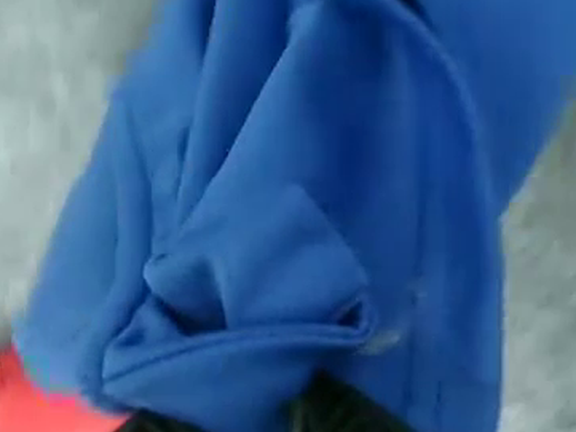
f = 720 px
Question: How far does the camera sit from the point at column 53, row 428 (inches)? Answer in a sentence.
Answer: The camera is separated from the point at column 53, row 428 by 7.8 in.

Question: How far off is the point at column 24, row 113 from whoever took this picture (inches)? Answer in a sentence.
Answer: The estimated depth of the point at column 24, row 113 from the camera is 8.6 in.

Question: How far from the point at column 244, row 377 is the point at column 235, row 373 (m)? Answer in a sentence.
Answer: Between the point at column 235, row 373 and the point at column 244, row 377, the distance is 0.002 m.

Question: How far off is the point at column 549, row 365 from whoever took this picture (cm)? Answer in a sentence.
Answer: The depth of the point at column 549, row 365 is 21.7 cm.

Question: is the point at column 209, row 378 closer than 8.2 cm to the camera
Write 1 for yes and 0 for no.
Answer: 0

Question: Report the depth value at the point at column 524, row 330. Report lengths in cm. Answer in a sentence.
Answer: The point at column 524, row 330 lies at roughly 21.5 cm from the camera.

